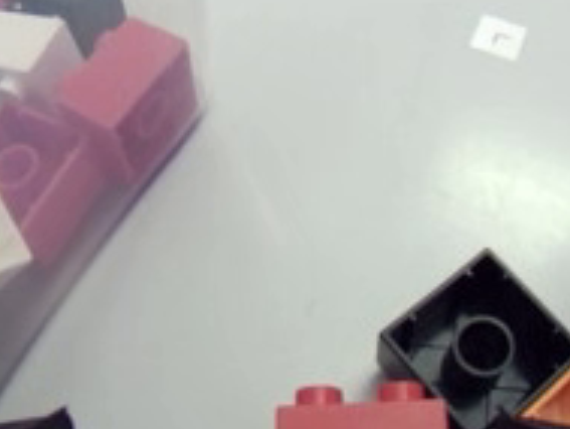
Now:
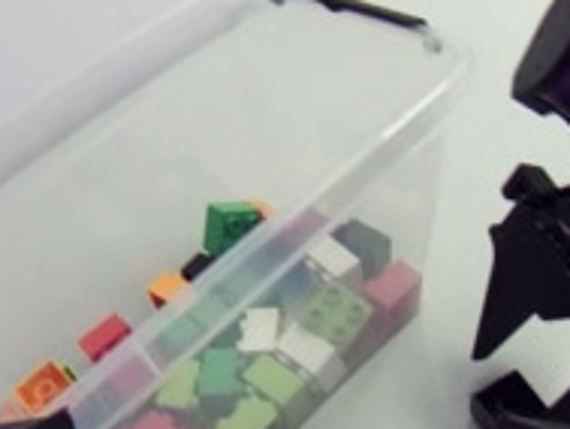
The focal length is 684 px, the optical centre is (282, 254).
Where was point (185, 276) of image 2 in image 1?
out of view
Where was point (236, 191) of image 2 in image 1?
out of view
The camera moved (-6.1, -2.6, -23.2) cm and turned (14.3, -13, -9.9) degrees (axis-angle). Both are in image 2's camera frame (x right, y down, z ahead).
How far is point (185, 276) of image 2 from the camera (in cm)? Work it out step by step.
Match in image 1: out of view, so can't triangulate
Depth by eye ≈ 44.4 cm
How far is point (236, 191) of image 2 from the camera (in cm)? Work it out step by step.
Match in image 1: out of view, so can't triangulate
Depth by eye ≈ 46.9 cm
